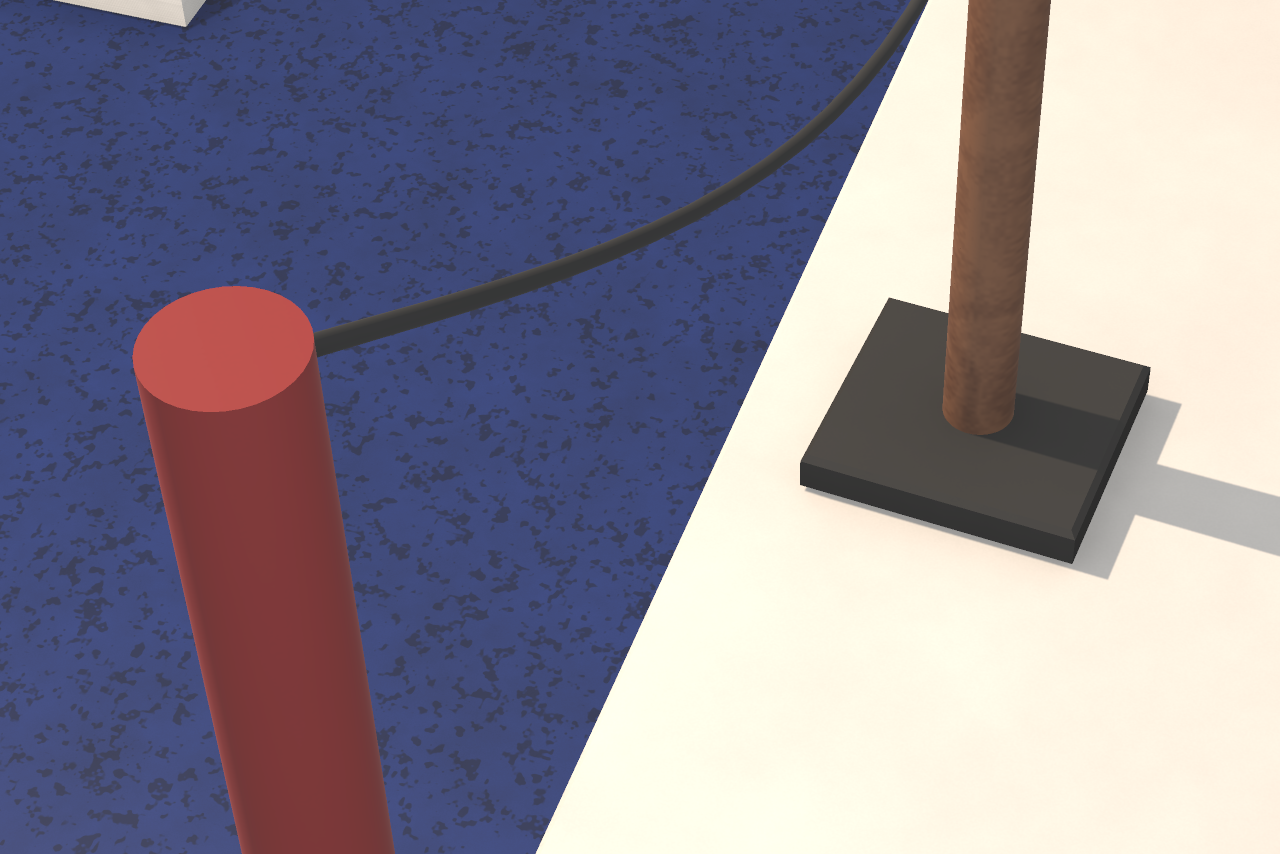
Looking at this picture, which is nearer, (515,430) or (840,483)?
(840,483)

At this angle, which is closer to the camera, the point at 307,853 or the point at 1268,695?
the point at 307,853

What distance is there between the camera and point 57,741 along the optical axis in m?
1.689

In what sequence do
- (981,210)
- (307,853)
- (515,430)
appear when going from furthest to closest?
(515,430)
(981,210)
(307,853)

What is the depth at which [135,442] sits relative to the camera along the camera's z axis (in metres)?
1.862

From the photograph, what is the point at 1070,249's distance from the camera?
3.234 ft

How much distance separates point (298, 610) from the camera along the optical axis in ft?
1.374

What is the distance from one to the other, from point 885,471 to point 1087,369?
0.267 feet

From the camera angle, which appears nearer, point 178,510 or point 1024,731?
point 178,510

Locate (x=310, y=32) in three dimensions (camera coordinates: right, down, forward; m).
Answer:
(-0.252, -0.302, 2.164)

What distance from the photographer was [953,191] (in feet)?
3.311

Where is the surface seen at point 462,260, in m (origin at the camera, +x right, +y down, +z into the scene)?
(-0.124, -0.116, 1.977)

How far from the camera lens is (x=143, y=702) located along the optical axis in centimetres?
170.8

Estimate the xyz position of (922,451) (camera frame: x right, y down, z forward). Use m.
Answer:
(0.090, 0.008, 0.899)

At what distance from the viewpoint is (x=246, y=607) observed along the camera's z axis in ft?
1.364

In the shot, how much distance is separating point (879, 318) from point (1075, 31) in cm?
19.0

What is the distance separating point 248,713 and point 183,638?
4.360ft

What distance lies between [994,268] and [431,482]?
1.009 metres

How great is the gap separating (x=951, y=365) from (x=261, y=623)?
498mm

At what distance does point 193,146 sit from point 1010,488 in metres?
1.286

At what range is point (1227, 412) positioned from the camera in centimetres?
92.8

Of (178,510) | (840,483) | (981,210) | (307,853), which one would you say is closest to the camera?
(178,510)

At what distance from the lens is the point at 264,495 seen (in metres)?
0.400
